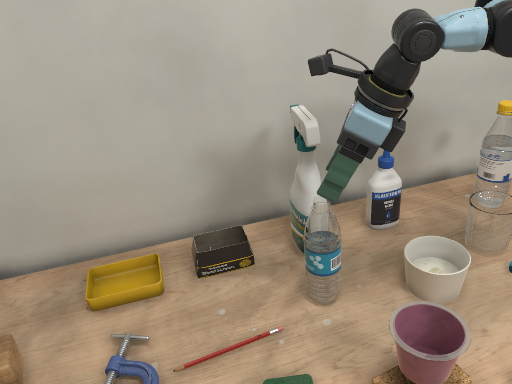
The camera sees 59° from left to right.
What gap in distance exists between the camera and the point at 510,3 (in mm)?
483

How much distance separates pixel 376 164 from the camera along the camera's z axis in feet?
3.27

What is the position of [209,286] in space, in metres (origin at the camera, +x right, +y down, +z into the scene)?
(-0.083, 0.168, 0.804)

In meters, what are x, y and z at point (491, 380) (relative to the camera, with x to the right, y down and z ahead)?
(0.310, 0.248, 0.596)

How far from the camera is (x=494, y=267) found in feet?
2.56

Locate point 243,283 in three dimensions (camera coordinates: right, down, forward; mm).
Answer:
(-22, 162, 803)

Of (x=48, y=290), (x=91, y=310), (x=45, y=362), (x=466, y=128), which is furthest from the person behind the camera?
(x=466, y=128)

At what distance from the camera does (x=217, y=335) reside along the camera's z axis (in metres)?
0.70

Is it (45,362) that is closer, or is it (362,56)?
(45,362)

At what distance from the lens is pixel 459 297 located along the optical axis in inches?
28.64

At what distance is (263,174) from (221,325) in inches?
13.14

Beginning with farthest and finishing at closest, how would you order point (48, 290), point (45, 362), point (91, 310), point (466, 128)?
point (466, 128)
point (48, 290)
point (91, 310)
point (45, 362)

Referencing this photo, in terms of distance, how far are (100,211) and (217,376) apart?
1.343 ft

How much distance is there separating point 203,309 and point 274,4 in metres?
0.53

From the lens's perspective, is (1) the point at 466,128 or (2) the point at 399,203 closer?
(2) the point at 399,203

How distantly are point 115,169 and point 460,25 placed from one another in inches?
24.27

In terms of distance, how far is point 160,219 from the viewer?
921 mm

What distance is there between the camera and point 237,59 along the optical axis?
808 mm

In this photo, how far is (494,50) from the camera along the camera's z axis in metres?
0.50

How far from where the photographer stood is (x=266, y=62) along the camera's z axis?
824 mm

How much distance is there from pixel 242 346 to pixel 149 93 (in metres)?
0.45

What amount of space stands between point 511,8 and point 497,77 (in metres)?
0.56
